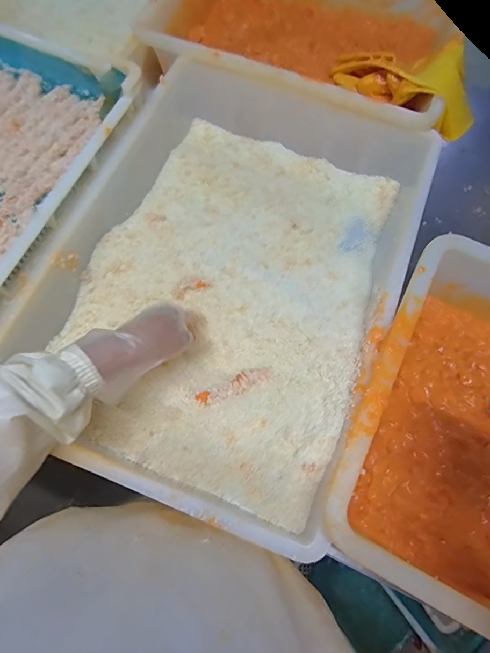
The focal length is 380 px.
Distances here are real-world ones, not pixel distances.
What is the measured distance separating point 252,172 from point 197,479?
502mm

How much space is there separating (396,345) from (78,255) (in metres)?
0.408

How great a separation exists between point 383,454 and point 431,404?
93mm

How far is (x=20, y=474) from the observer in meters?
0.334

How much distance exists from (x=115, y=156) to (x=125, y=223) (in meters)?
0.094

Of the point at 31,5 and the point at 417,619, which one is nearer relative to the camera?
the point at 31,5

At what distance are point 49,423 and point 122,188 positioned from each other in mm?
379

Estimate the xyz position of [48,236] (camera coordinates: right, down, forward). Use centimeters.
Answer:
(-24.8, -11.4, 48.1)

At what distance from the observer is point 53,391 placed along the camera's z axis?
0.331 meters

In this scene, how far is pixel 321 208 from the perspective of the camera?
635 mm

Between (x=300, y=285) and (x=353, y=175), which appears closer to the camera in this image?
(x=300, y=285)

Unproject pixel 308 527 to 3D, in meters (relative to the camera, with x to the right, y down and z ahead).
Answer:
(0.068, 0.215, 0.409)

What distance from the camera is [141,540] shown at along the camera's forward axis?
0.310 metres

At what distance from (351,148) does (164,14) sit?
1.266 ft

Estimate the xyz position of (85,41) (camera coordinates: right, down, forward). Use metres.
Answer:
(-0.284, -0.509, 0.682)

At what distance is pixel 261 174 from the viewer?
662 millimetres

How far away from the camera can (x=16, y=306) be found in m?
0.443

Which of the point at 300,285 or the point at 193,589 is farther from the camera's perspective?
the point at 300,285

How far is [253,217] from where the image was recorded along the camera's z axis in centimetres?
59.9

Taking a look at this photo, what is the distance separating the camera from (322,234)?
2.082 feet

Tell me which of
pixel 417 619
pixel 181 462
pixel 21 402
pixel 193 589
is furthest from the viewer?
pixel 417 619

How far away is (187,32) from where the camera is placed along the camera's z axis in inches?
27.57

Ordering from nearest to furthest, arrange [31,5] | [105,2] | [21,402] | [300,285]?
[21,402] < [300,285] < [105,2] < [31,5]
